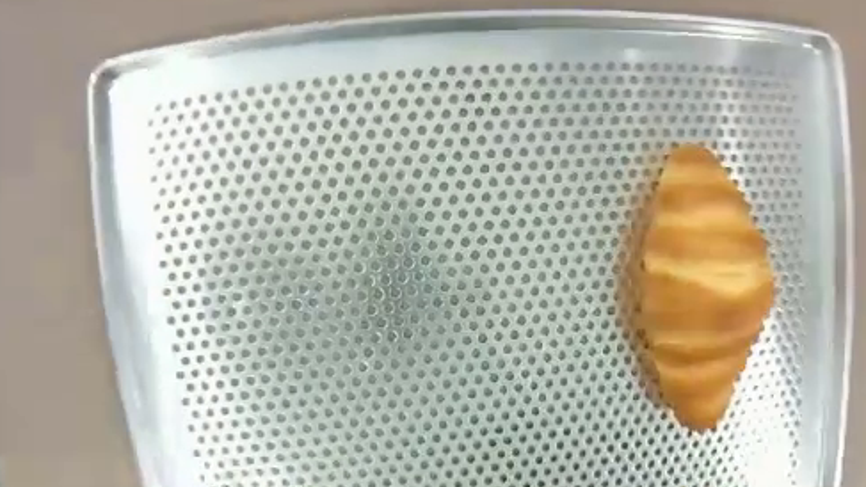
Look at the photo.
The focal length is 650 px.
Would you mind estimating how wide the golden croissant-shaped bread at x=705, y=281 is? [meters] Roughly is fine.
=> Approx. 0.07 meters.
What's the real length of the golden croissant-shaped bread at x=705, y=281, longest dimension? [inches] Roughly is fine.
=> Approx. 6 inches.
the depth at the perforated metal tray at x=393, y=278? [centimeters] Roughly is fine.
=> Approx. 31 centimeters.
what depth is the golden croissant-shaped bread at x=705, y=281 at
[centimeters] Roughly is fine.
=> Approx. 29 centimeters.
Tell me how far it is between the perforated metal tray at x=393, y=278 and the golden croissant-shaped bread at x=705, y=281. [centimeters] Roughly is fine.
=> Approx. 15 centimeters.
